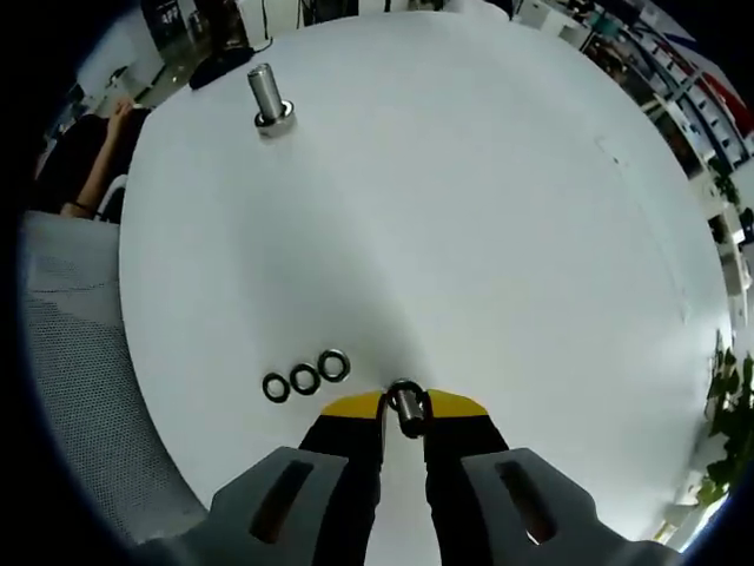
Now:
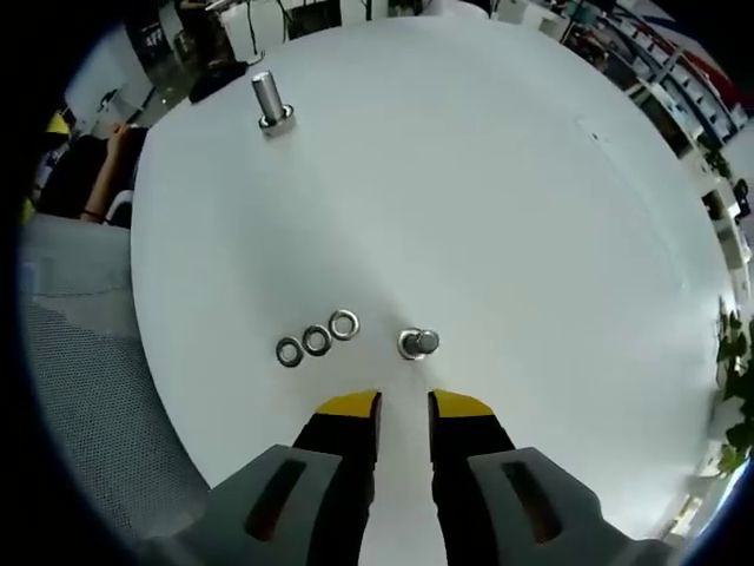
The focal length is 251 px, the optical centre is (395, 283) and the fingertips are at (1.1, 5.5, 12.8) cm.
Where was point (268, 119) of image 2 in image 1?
[265, 117]
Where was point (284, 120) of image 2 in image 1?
[283, 119]
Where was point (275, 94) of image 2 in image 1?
[273, 90]
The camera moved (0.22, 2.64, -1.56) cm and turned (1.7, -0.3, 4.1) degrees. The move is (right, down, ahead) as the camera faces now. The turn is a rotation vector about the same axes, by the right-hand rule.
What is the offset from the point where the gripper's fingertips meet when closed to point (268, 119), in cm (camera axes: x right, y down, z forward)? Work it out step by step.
Same point in image 1: (265, 117)
Lens distortion: too large to triangulate
Depth ≈ 17.3 cm
Right of the camera ≈ -11.8 cm
Down from the camera ≈ -15.2 cm
Offset = (right, down, depth) − fingertips = (-11.8, -15.2, 17.3) − (1.1, 5.5, 12.8) = (-12.9, -20.7, 4.5) cm
Between the fingers? no
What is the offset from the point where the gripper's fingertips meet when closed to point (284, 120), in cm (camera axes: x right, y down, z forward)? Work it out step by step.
Same point in image 1: (283, 119)
Lens distortion: too large to triangulate
Depth ≈ 17.8 cm
Right of the camera ≈ -10.2 cm
Down from the camera ≈ -14.9 cm
Offset = (right, down, depth) − fingertips = (-10.2, -14.9, 17.8) − (1.1, 5.5, 12.8) = (-11.3, -20.4, 5.0) cm
Between the fingers? no
